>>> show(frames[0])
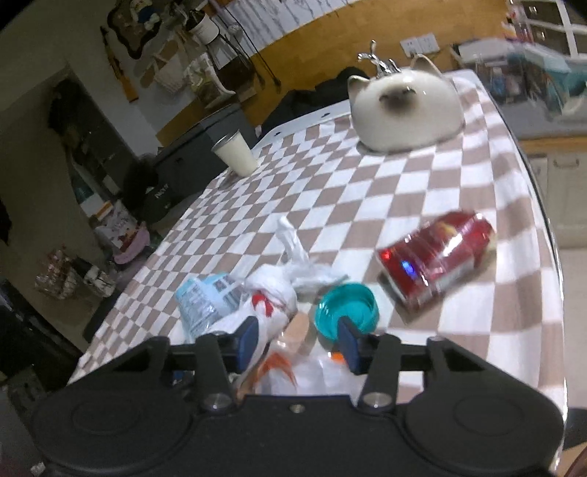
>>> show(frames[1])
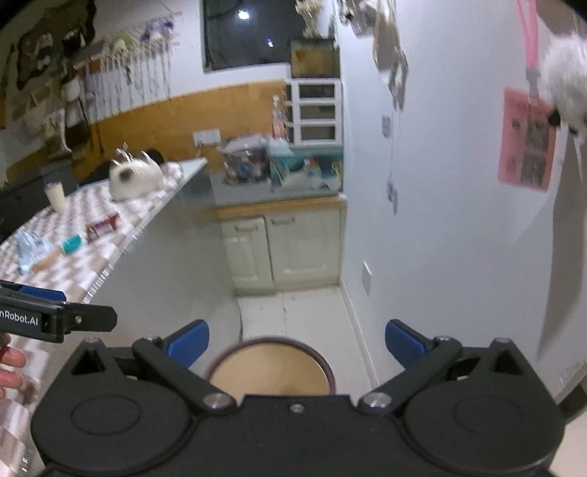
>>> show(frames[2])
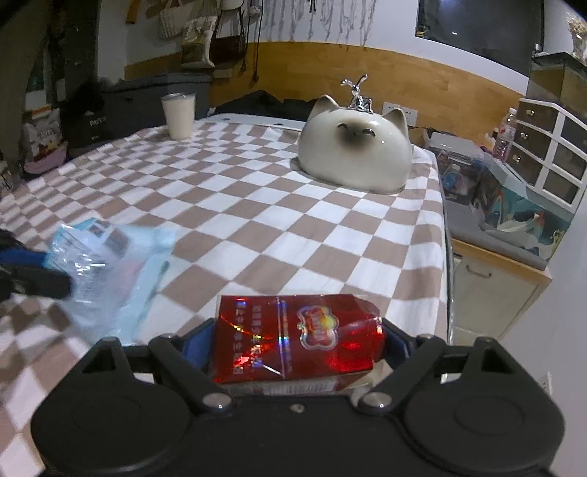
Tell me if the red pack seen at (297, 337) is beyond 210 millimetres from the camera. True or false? False
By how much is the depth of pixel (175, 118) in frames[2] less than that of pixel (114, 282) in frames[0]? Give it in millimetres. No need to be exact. 1186 millimetres
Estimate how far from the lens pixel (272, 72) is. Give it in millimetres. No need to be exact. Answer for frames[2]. 1227 millimetres
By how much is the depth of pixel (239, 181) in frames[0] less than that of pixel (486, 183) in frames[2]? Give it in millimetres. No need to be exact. 141 millimetres
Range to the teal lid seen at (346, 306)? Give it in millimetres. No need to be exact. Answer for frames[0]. 221 millimetres
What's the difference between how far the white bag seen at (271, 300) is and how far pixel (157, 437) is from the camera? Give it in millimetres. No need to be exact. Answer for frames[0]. 186 millimetres
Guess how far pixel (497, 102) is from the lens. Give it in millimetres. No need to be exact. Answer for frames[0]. 660 millimetres
